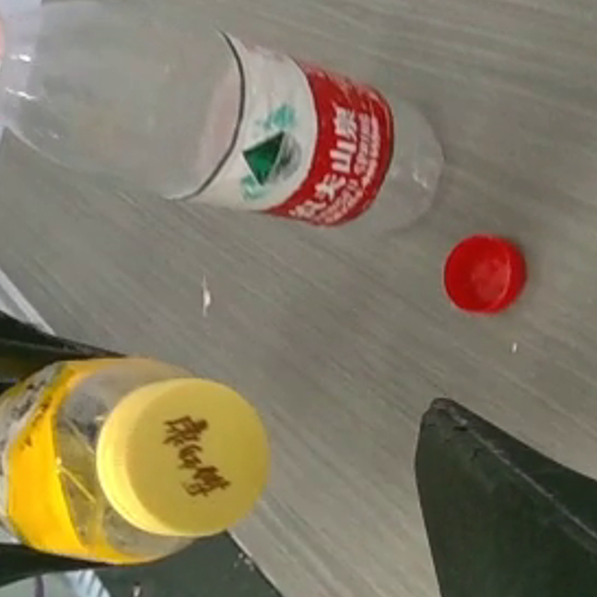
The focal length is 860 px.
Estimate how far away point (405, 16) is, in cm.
40.0
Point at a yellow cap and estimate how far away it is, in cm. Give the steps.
Position in the image: (184, 445)
Opposite edges: (97, 458), (267, 458)
Apparent size = 267 - 97 = 170 px
True size ≈ 3.4 cm
Depth = focal length × true size / apparent size = 860 × 3.4 / 170 = 17.2 cm
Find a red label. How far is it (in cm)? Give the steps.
Position in the image: (355, 145)
Opposite edges: (322, 223), (349, 80)
Apparent size = √((349 - 322)² + (223 - 80)²) = 146 px
True size ≈ 5.8 cm
Depth = focal length × true size / apparent size = 860 × 5.8 / 146 = 34.2 cm
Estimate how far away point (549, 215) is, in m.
0.337
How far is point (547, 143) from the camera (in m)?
0.340
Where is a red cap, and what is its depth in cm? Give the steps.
Position in the image: (486, 270)
Opposite edges: (445, 274), (525, 274)
Apparent size = 525 - 445 = 80 px
True size ≈ 3.3 cm
Depth = focal length × true size / apparent size = 860 × 3.3 / 80 = 35.5 cm
